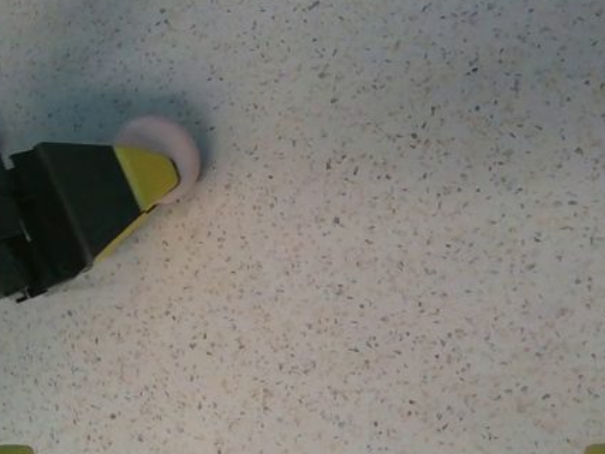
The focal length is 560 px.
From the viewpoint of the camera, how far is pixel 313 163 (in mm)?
309

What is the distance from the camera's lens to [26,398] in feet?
1.168

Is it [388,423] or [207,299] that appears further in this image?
[207,299]

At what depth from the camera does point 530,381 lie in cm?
24.4

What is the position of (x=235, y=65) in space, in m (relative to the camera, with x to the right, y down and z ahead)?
(-0.041, -0.097, 0.341)

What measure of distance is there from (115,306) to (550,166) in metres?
0.259

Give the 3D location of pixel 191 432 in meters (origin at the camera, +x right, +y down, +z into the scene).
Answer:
(-0.063, 0.116, 0.304)

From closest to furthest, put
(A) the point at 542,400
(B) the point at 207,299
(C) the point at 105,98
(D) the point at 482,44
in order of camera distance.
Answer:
(A) the point at 542,400 < (D) the point at 482,44 < (B) the point at 207,299 < (C) the point at 105,98

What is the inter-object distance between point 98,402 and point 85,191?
0.147 meters

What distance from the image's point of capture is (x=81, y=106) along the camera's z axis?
386 mm

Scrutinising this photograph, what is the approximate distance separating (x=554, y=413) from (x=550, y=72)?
0.159m

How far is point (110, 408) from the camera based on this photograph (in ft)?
1.077

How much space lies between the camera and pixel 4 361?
370mm

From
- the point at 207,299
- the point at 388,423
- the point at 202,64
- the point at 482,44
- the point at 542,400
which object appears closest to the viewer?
the point at 542,400

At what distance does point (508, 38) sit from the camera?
0.920 feet

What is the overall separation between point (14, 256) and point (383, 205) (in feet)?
0.577

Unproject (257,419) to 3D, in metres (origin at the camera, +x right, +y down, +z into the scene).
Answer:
(-0.024, 0.103, 0.291)

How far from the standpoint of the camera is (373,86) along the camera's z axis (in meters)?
0.303

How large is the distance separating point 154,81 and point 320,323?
0.635ft

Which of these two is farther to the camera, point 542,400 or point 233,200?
point 233,200

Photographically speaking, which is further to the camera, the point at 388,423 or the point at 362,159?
the point at 362,159

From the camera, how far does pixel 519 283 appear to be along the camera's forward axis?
0.255 metres

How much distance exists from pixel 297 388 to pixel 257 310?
0.157 feet
